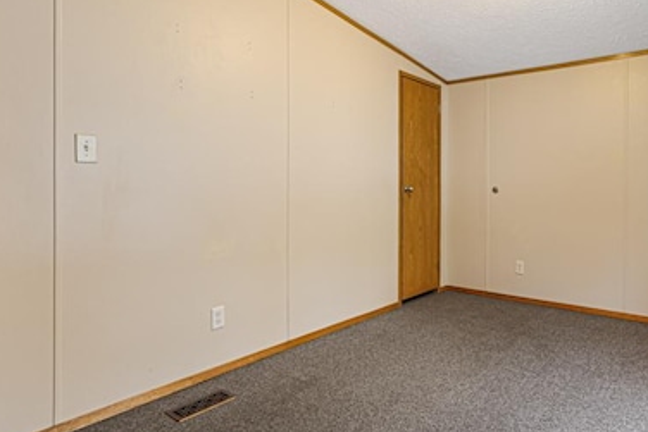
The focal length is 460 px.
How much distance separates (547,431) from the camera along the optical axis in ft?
6.25

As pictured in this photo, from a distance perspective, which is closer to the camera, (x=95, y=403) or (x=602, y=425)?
(x=602, y=425)

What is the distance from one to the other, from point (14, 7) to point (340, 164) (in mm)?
1949

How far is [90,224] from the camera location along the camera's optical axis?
227 centimetres

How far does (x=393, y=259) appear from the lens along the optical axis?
12.8ft

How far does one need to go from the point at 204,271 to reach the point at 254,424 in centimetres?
86

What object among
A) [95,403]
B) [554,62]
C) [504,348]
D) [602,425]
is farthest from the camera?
[554,62]

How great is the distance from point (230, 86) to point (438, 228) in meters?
2.51

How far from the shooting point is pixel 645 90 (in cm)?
309

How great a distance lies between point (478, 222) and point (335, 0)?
234 centimetres

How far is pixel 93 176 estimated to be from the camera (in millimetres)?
2263

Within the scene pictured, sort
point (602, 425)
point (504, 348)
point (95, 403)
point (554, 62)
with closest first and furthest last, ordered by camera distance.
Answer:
1. point (602, 425)
2. point (95, 403)
3. point (504, 348)
4. point (554, 62)

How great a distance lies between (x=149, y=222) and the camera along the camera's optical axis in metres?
2.44

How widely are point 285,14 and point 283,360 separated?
2.12m

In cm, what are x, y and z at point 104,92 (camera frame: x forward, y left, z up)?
(226, 95, 56)

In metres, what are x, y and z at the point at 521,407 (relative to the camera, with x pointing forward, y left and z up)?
(2.13, -0.95, -0.91)

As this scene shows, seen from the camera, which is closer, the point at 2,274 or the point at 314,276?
the point at 2,274

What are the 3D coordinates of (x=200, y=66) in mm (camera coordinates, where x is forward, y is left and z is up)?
(2579, 624, 801)

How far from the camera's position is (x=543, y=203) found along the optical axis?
3722mm

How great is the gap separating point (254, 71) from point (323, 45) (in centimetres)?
65

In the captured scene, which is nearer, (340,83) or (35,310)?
(35,310)

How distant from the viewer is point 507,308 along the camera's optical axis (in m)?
3.76

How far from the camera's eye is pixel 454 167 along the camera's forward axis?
14.4 feet
